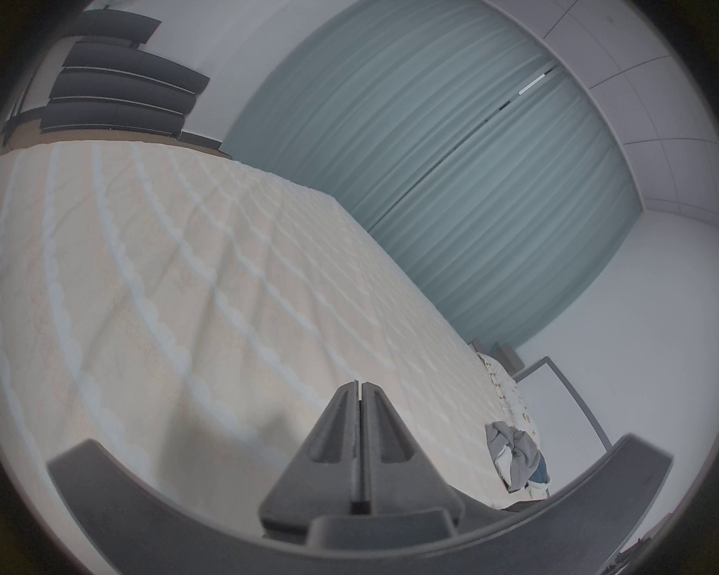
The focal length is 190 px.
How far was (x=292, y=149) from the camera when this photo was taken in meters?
1.302

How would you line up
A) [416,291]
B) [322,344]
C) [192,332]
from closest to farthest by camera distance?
[192,332]
[322,344]
[416,291]

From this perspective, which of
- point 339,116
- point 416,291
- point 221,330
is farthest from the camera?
point 339,116

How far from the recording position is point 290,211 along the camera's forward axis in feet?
1.599

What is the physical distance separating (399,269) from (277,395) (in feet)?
3.247

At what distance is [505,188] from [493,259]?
0.530 meters

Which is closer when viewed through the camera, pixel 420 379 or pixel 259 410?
pixel 259 410

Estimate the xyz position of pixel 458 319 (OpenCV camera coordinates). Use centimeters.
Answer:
(83.5, 25.9, 149.5)

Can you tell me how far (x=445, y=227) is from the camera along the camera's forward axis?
126.5 cm

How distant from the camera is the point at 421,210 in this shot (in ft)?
4.129

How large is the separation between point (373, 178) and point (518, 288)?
1.418 meters

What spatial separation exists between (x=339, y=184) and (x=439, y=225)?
2.527 feet

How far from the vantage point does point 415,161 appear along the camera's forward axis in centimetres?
115.2

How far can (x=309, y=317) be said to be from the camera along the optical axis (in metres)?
0.275

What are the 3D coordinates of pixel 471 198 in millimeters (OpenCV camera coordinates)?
(780, -617, 1155)

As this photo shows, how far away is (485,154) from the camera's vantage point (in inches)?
40.32

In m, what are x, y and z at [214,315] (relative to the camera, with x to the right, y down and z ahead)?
(-0.145, 0.028, 0.168)

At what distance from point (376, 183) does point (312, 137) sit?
2.067 ft

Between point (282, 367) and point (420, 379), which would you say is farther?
point (420, 379)

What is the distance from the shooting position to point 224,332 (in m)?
0.166

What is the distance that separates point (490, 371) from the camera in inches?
43.21

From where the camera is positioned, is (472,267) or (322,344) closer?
(322,344)

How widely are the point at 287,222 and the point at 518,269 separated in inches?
64.29
